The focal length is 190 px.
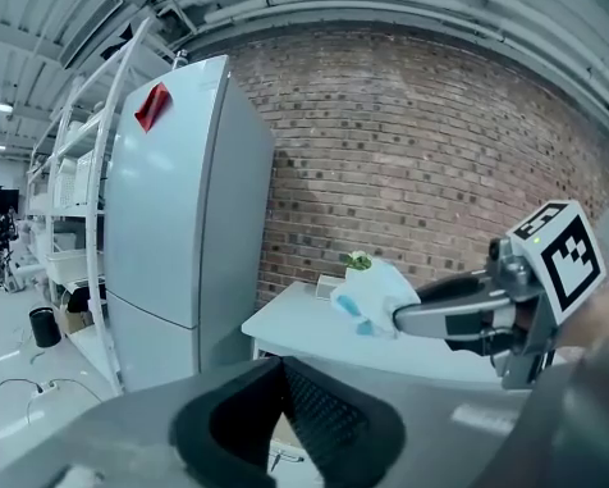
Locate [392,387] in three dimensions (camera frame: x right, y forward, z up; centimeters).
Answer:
(3.7, 6.3, -5.6)

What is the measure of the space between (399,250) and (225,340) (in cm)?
90.5

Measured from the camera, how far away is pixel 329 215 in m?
0.98

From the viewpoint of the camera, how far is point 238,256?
73.8 centimetres

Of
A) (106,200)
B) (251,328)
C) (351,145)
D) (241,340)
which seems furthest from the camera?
(351,145)

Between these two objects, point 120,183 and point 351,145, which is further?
point 351,145

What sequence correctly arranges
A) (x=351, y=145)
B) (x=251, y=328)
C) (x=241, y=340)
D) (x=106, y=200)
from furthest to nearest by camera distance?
(x=351, y=145) > (x=241, y=340) > (x=106, y=200) > (x=251, y=328)

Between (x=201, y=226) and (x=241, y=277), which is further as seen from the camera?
(x=241, y=277)

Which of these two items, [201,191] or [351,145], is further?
[351,145]

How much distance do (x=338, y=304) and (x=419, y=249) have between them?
89.0 cm

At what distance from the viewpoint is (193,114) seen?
436 millimetres

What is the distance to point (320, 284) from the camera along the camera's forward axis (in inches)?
30.73

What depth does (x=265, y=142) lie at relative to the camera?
83.0cm

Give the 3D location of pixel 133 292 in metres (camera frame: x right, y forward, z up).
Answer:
(-0.582, 0.494, -0.162)

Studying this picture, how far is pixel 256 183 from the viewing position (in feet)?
2.64

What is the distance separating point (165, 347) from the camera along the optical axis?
48.2cm

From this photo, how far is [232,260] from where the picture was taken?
27.11 inches

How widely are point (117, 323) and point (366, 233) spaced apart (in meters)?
1.21

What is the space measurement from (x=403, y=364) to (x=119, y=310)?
3.180ft

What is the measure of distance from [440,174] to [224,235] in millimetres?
1043

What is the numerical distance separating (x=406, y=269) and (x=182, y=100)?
113.5 cm

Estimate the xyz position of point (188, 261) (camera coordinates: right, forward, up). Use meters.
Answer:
(-0.308, 0.454, -0.046)

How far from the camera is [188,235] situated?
45.1cm
